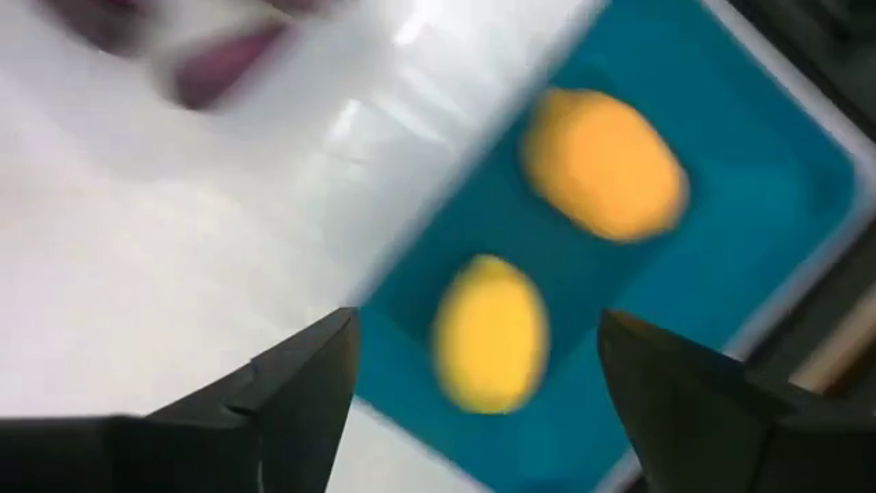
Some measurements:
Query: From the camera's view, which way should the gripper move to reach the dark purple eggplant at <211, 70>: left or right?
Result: Left
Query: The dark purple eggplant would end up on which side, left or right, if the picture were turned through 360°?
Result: Left
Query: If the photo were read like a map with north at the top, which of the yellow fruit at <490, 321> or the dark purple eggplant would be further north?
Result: The dark purple eggplant
